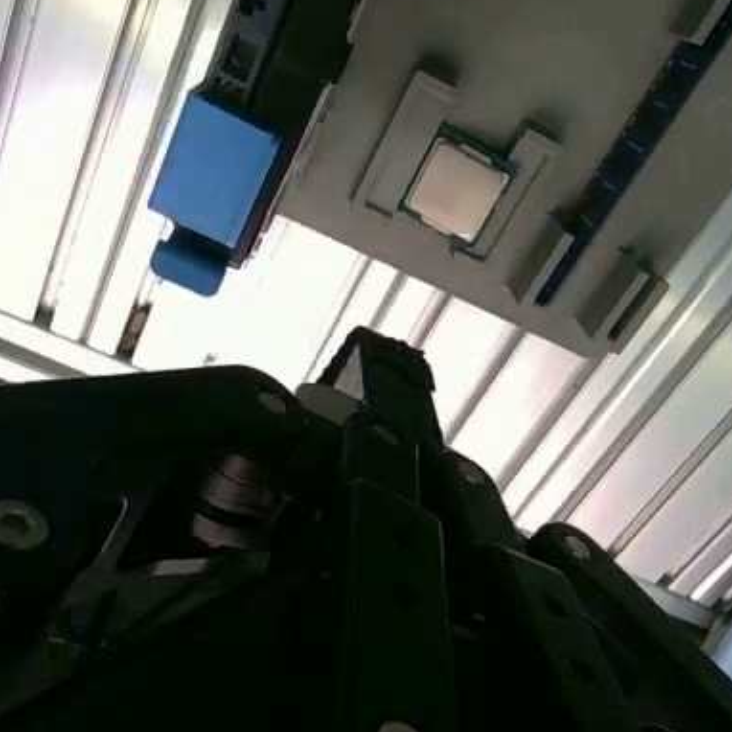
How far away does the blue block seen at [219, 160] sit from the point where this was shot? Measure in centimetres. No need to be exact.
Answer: 16 cm
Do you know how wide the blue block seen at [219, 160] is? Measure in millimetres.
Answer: 21 mm
